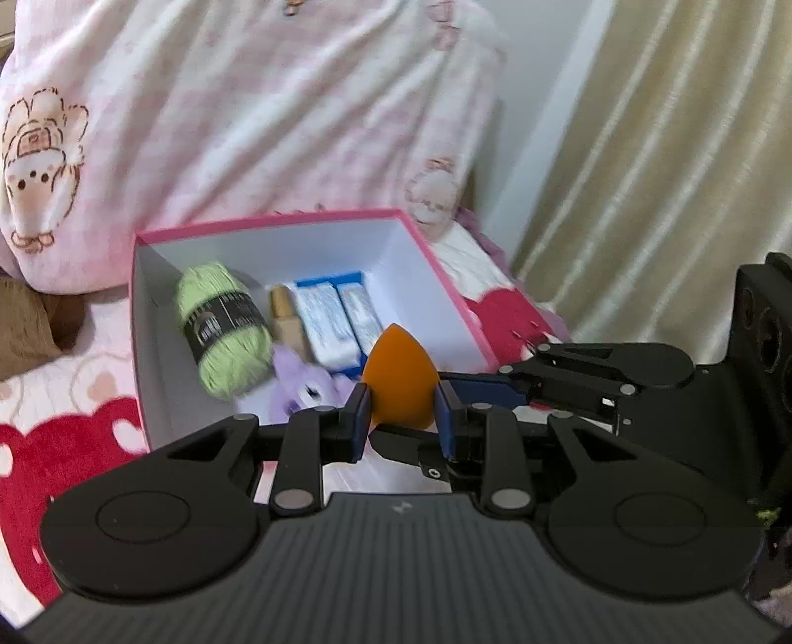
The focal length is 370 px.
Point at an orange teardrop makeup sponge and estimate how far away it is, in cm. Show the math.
Pixel: (400, 372)
Edges: (363, 371), (438, 382)
Span in the image = √((438 − 363)² + (382 − 371)²) = 76 px
True span ≈ 3.1 cm
Distance from the camera = focal length × true span ÷ span in the image = 370 × 3.1 ÷ 76 = 15.1 cm
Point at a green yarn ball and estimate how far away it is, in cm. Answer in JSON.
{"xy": [237, 360], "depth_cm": 28.0}
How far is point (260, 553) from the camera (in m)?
0.05
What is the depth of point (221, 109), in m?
0.28
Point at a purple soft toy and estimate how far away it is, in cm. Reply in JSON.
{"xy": [303, 385], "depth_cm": 30.0}
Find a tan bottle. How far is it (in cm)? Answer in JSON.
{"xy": [287, 325], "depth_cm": 35.0}
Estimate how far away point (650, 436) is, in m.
0.12
